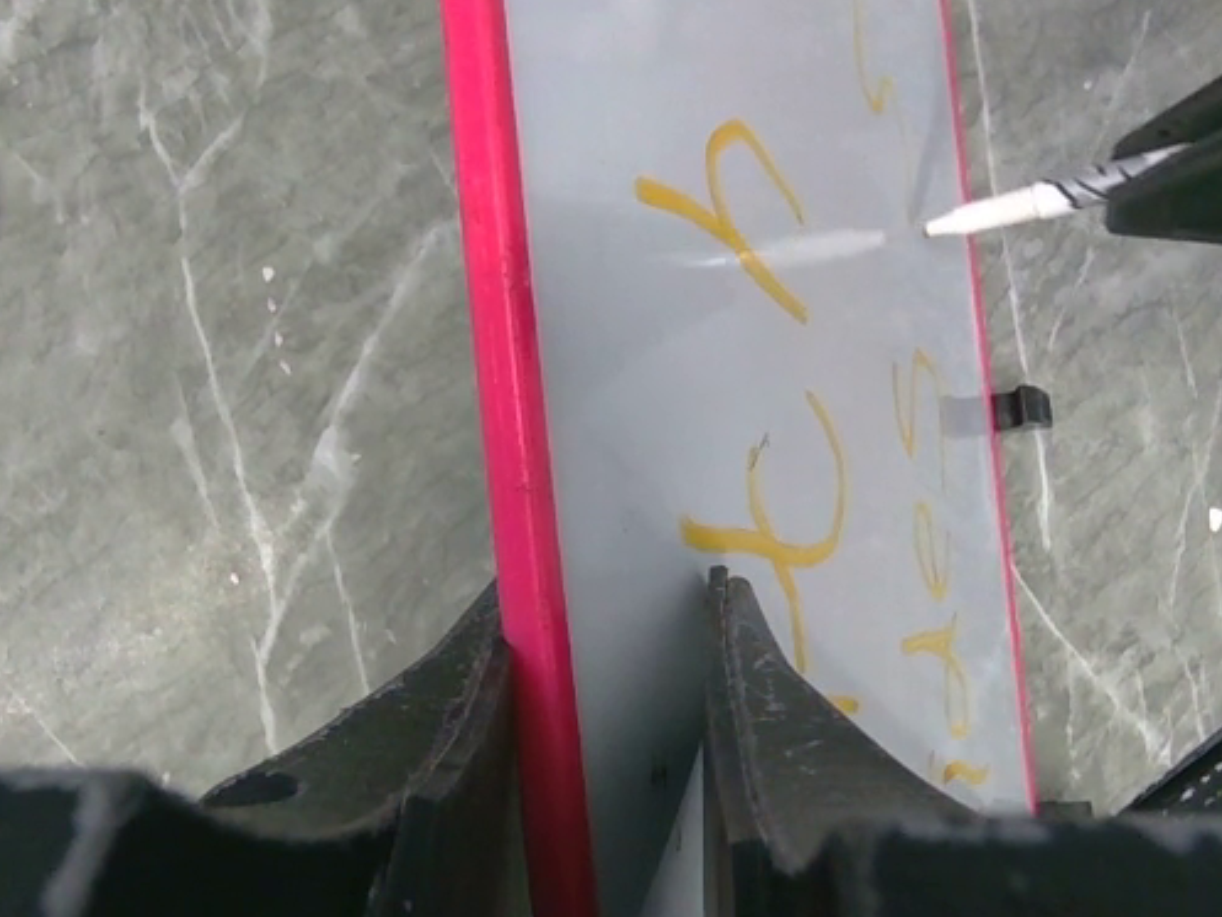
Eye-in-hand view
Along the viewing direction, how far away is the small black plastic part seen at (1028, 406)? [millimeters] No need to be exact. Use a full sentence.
Measured from the camera, the small black plastic part seen at (1028, 406) is 381 mm away.
